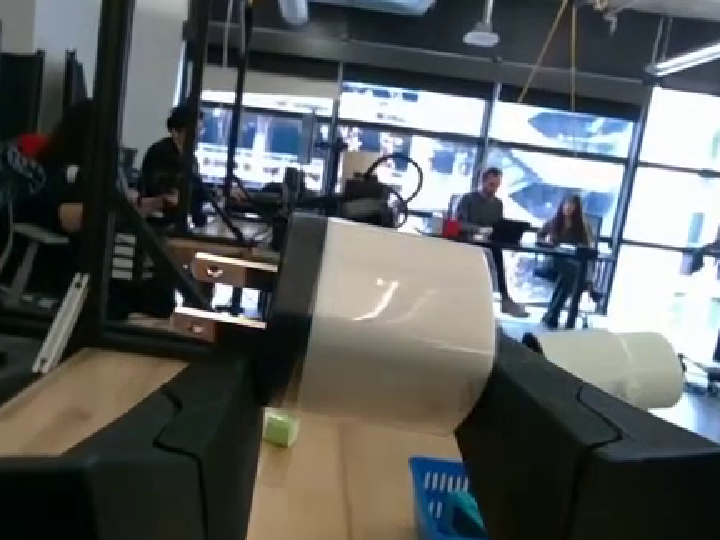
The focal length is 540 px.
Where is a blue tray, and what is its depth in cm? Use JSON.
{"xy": [439, 475], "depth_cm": 47.8}
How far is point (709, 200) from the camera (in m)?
4.162
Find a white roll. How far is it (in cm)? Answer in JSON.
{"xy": [402, 339], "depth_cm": 8.5}
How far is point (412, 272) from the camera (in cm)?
9.3
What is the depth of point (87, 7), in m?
3.829
